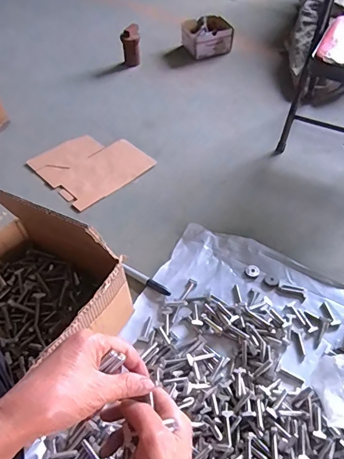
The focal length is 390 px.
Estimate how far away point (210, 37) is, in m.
1.44
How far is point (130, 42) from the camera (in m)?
1.37
